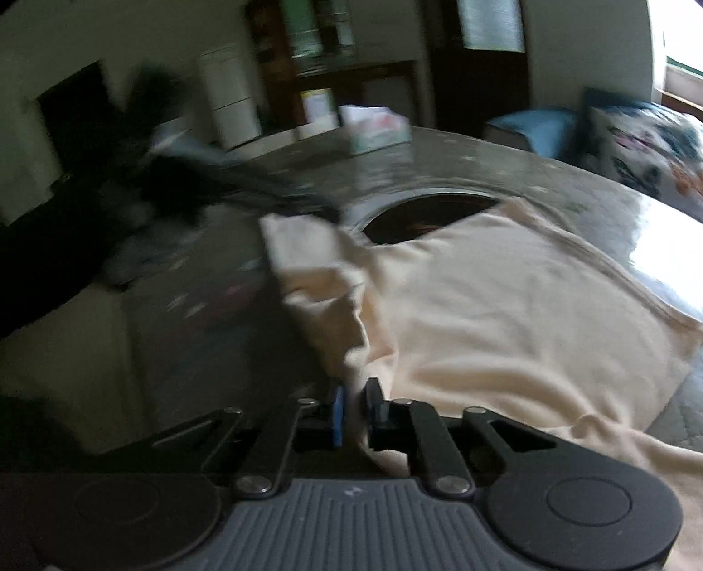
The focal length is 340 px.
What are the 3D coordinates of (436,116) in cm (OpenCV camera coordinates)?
(67.5, -135.8, 240.3)

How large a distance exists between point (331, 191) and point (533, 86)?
1.917 meters

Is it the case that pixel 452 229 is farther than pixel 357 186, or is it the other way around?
pixel 357 186

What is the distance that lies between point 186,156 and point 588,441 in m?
0.307

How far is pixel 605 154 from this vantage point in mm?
1058

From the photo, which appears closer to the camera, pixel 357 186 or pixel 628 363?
pixel 628 363

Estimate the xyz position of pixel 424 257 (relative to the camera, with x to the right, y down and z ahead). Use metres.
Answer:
(0.074, -0.029, 0.340)

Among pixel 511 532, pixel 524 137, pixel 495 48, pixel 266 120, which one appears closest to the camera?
pixel 511 532

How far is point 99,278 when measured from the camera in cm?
20.5

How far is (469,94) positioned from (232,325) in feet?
8.268

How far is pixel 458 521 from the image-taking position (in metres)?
0.043

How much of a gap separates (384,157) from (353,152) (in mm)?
73

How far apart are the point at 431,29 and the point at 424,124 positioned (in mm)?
826

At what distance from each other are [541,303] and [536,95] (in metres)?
2.047

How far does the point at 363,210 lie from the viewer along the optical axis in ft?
1.482

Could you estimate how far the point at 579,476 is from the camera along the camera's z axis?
48 millimetres

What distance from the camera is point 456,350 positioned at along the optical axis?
0.240 metres

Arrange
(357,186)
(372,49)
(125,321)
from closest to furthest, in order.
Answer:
(125,321) → (357,186) → (372,49)

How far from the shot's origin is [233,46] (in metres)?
3.584

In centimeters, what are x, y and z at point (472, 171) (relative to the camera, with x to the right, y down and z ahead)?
(19.5, -18.8, 50.2)

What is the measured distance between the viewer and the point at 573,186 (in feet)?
1.386

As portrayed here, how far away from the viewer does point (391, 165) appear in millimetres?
565

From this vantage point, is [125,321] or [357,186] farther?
[357,186]
